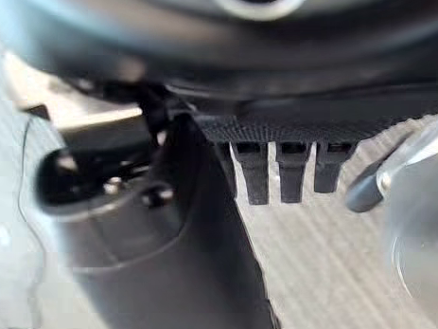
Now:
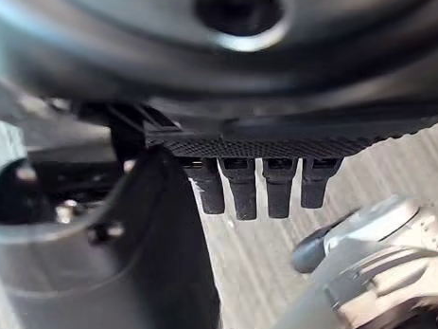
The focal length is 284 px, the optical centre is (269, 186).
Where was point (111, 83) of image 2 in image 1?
on the gripper
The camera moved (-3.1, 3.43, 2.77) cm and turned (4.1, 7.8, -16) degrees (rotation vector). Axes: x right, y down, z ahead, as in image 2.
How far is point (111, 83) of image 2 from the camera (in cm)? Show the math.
Same point in image 1: it moves with the camera, so can't triangulate
Depth ≈ 5.3 cm
